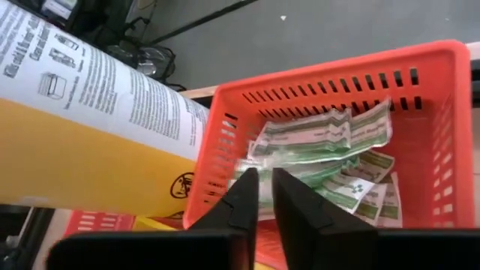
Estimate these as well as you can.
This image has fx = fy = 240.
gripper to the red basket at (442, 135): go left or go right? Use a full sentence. In this image, the red basket at (442, 135) sits on the gripper's right.
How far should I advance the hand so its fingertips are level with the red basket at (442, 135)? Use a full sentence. Along where the gripper points, the separation between its tips and the red basket at (442, 135) is 0.5in.
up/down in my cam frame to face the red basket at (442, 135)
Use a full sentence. Judging by the wrist camera, the tool tip reaches alignment with the red basket at (442, 135) by moving up.
